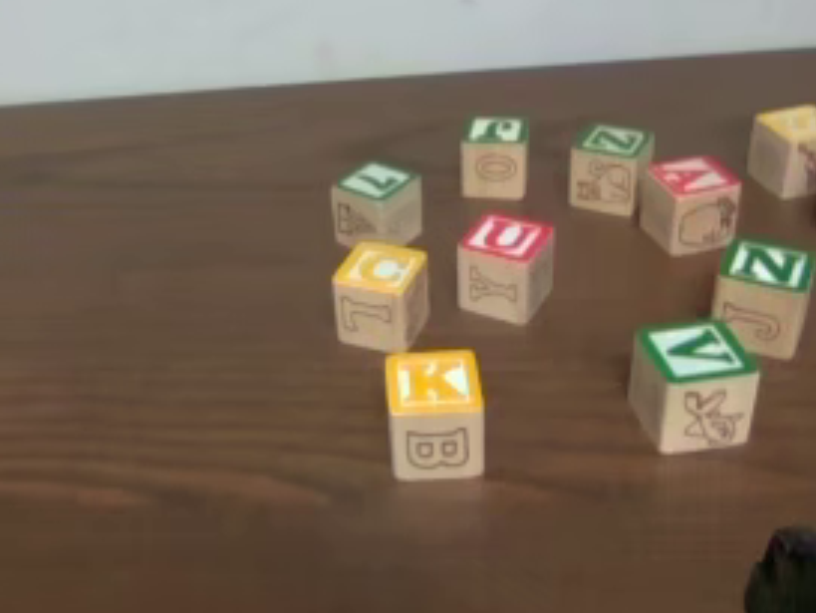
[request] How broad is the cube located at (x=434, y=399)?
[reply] 3.0 cm.
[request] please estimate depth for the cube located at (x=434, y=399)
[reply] 31.0 cm.
